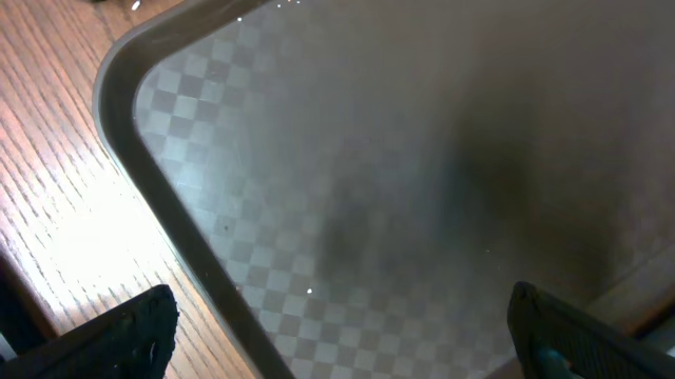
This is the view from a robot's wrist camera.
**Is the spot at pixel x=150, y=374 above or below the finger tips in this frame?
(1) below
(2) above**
1

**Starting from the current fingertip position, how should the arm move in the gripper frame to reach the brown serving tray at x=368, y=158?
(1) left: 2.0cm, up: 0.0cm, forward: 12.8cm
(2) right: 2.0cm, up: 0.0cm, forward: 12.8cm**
2

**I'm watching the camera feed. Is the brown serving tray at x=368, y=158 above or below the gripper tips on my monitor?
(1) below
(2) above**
2

